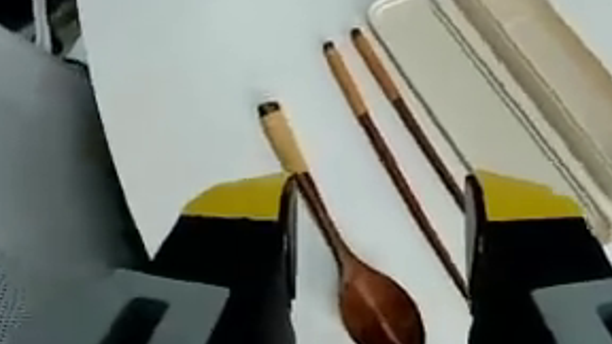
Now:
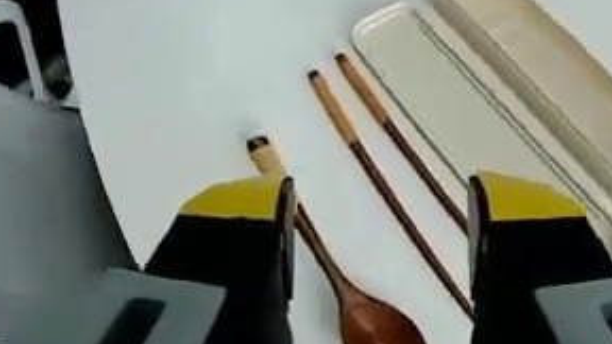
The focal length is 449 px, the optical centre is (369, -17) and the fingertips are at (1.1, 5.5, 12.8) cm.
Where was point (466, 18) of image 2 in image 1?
[480, 7]
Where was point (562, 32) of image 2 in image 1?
[568, 32]
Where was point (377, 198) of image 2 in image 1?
[382, 171]
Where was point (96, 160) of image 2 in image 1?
[102, 123]
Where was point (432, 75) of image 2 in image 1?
[443, 59]
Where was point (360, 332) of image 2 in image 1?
[359, 301]
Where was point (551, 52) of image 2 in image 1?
[557, 49]
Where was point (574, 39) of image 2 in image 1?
[579, 39]
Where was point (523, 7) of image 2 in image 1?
[534, 3]
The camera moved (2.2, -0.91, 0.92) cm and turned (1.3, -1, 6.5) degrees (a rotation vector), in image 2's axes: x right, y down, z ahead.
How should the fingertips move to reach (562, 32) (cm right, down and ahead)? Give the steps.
In image 1: (568, 32)
Lens distortion: too large to triangulate
Depth ≈ 30.7 cm
Right of the camera ≈ 14.1 cm
Down from the camera ≈ 3.6 cm
Offset = (right, down, depth) - fingertips = (14.1, 3.6, 30.7) - (1.1, 5.5, 12.8) = (13.0, -1.9, 17.9) cm
Between the fingers? no
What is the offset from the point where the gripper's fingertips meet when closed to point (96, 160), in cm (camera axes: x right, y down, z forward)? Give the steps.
In image 1: (102, 123)
Lens distortion: too large to triangulate
Depth ≈ 26.6 cm
Right of the camera ≈ -20.0 cm
Down from the camera ≈ 13.0 cm
Offset = (right, down, depth) - fingertips = (-20.0, 13.0, 26.6) - (1.1, 5.5, 12.8) = (-21.1, 7.5, 13.8) cm
Between the fingers? no
